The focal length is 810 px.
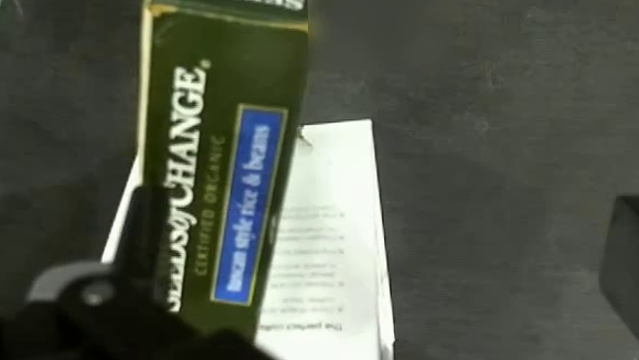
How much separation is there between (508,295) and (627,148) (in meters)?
0.105

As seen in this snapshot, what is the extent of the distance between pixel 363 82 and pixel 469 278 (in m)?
0.132

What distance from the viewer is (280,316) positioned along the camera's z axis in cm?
27.8

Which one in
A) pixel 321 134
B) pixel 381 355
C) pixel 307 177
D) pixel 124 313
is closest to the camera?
pixel 124 313

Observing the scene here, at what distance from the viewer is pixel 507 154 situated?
0.389 meters

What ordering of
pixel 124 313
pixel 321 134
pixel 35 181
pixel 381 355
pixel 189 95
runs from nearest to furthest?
pixel 124 313
pixel 189 95
pixel 381 355
pixel 321 134
pixel 35 181

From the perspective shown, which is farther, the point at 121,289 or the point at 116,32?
the point at 116,32

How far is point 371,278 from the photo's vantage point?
0.970ft

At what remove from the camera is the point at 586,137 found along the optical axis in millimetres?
381

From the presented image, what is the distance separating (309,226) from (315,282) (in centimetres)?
3.1

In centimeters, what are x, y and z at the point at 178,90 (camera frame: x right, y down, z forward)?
(-2.6, -1.6, 14.5)

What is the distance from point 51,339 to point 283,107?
0.059m

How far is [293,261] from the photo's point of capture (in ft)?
0.977

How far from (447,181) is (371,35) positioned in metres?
0.086

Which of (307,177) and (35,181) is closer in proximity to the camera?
(307,177)

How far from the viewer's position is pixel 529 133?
38.1 centimetres

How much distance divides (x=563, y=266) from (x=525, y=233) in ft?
0.099

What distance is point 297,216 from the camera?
0.323 m

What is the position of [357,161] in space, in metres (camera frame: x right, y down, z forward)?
(0.016, -0.008, 0.356)

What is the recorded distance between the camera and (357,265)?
11.80 inches

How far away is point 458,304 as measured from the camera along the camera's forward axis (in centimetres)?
45.2

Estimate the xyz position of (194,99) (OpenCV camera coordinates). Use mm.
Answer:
(-23, -15, 146)

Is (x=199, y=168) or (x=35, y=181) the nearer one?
(x=199, y=168)
